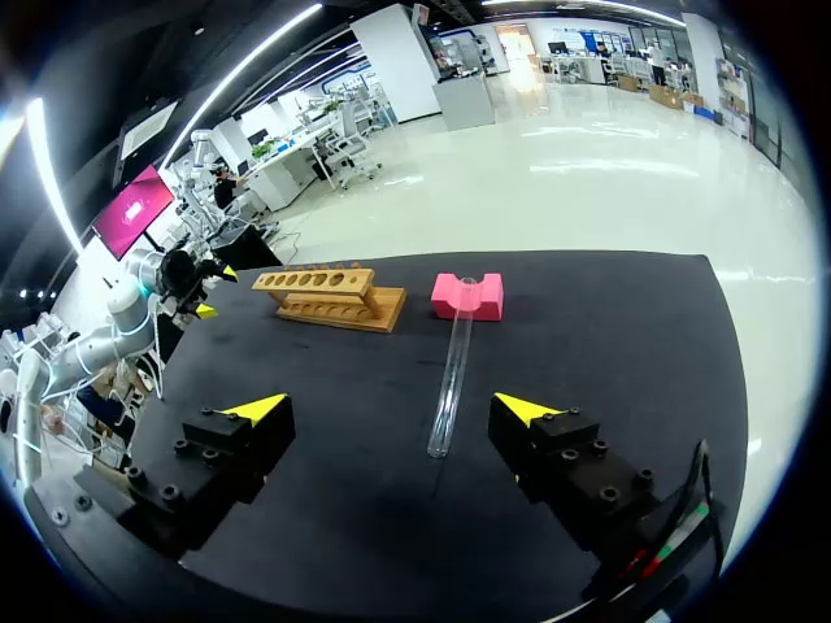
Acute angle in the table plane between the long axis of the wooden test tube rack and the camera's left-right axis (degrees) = 15
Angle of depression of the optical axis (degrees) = 48
